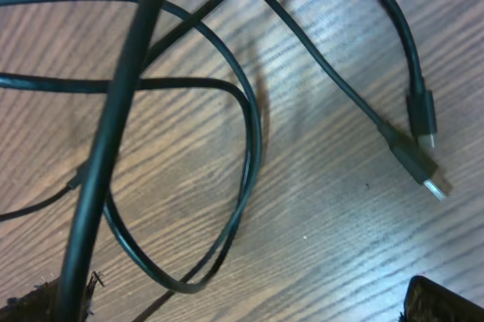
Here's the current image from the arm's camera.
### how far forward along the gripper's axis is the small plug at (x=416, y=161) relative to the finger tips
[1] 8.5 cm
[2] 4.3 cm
[1] 8.5 cm

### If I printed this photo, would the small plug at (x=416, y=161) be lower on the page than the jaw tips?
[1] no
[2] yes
[1] no

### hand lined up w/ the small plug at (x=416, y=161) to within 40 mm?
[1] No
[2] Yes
[1] No

